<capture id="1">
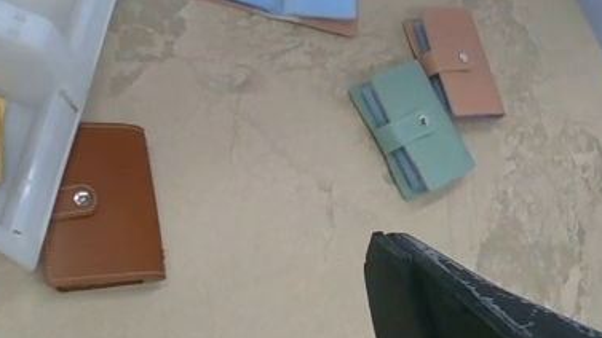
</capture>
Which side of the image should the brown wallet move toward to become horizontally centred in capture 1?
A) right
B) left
A

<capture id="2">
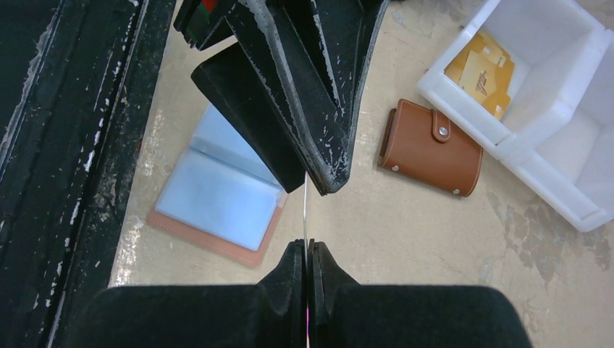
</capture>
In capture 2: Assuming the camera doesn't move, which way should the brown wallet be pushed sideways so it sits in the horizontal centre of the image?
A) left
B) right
A

